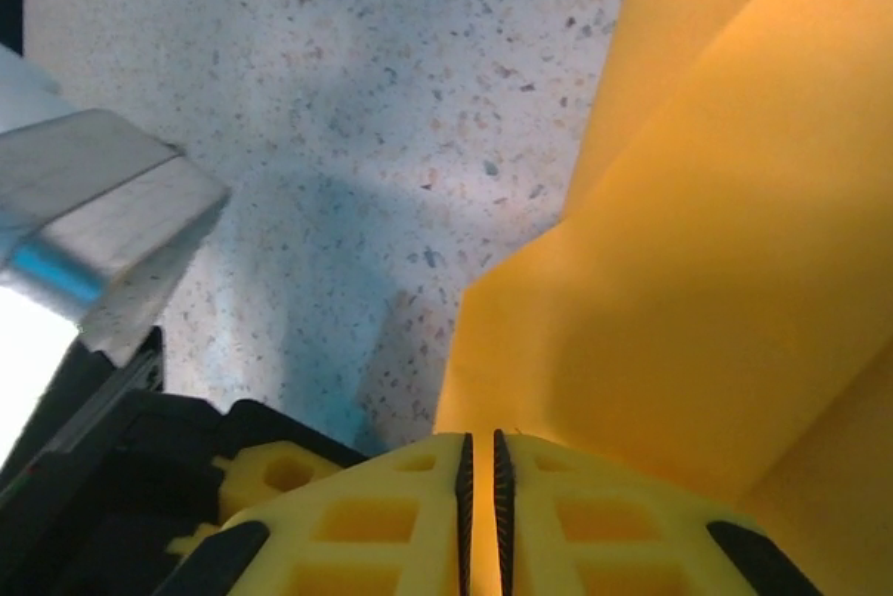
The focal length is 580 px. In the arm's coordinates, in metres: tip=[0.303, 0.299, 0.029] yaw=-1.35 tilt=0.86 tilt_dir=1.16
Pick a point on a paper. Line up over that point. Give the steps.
Paper: pixel (739, 227)
Spot straight below the gripper: (557, 433)
Offset right in the picture ≈ 0.034 m
Offset up in the picture ≈ 0.037 m
Picture right, in the arm's axes = (cos(yaw), sin(yaw)) = (cos(-1.35), sin(-1.35)) = (0.219, -0.976)
Picture up, in the arm's axes = (-sin(yaw), cos(yaw)) = (0.976, 0.219)
Move = offset right * picture right + offset up * picture up = 0.034 * (0.219, -0.976) + 0.037 * (0.976, 0.219) = (0.044, -0.025) m
New position = tip + move = (0.303, 0.299) + (0.044, -0.025) = (0.347, 0.274) m
Length of the move = sqrt(0.044^2 + (-0.025)^2) = 0.051 m
Already lined up (within 0.02 m)? 0.051 >= 0.02, so no
